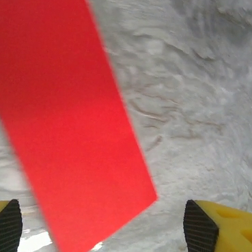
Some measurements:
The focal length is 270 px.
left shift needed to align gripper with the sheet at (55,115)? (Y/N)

Y

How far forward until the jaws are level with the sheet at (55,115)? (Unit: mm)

107 mm

